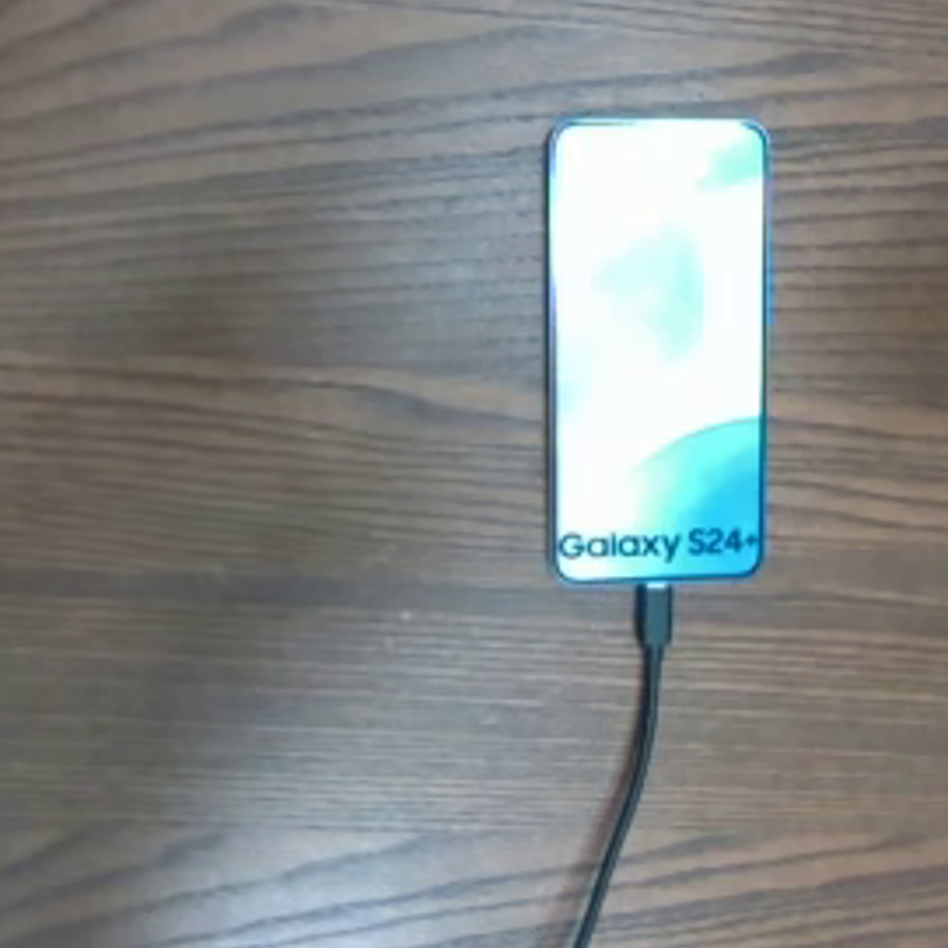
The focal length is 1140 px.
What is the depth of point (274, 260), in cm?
38.1
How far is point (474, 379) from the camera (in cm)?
39.2
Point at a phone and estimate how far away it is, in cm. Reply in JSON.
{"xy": [655, 180], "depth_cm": 38.4}
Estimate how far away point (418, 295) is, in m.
0.39
